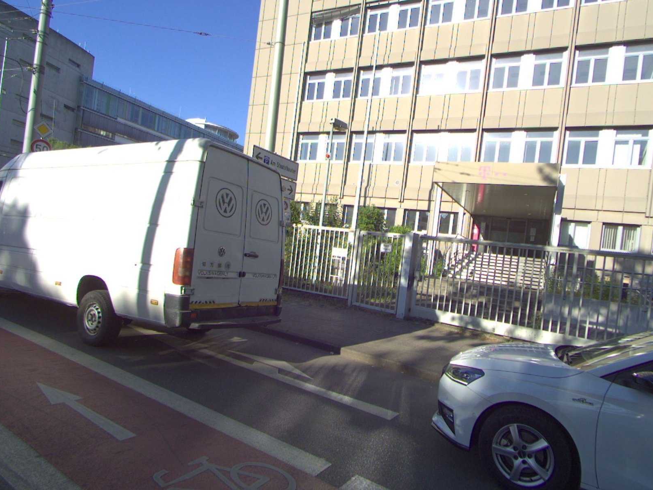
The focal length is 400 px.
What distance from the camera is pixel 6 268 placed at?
6.39 metres

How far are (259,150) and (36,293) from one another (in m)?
5.74

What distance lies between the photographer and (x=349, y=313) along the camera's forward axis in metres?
9.74

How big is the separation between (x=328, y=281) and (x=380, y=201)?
1735 centimetres

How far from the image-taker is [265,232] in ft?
18.5

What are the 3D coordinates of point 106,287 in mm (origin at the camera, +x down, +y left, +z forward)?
(501, 2660, 5008)

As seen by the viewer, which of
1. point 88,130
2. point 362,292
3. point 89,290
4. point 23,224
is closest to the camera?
point 89,290

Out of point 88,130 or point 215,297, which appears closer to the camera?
point 215,297

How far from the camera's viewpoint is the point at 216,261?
485cm

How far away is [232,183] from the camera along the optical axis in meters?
5.09

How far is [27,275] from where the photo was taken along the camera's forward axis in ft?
19.8

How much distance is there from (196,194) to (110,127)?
7069 cm

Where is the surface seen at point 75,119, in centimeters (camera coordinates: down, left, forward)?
(-1769, 3692, 6170)

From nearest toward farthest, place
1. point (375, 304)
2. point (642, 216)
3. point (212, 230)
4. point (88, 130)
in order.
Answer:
1. point (212, 230)
2. point (375, 304)
3. point (642, 216)
4. point (88, 130)

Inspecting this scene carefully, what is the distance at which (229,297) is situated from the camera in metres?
5.08

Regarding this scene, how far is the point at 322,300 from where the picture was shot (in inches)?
426

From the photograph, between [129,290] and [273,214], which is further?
[273,214]

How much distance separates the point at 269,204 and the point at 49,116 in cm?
6584

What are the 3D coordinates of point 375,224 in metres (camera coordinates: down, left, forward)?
(-1.25, -3.10, 25.57)

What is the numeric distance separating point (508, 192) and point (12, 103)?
61311mm

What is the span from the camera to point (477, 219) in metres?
25.7

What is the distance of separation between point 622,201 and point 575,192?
2.35 metres
